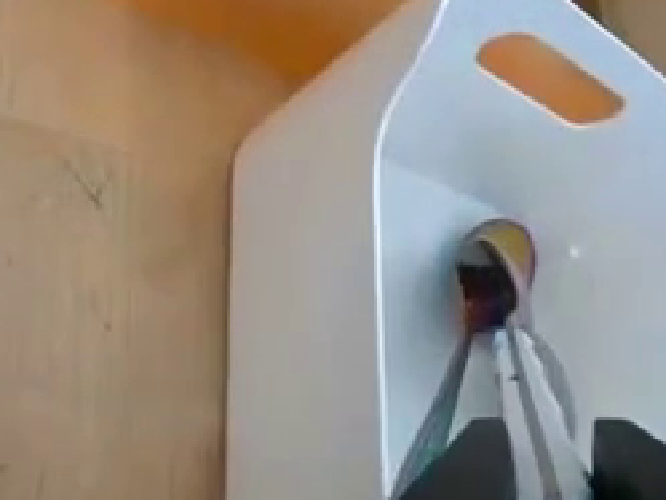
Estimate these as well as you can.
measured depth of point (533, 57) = 22.4 centimeters
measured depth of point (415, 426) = 24.0 centimeters
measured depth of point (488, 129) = 25.1 centimeters
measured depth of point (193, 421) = 20.1 centimeters
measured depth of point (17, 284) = 18.4 centimeters
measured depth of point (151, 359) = 19.9 centimeters
